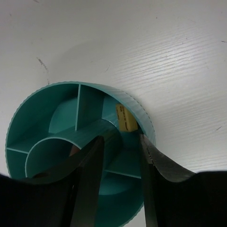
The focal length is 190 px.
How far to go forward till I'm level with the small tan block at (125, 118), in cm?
5
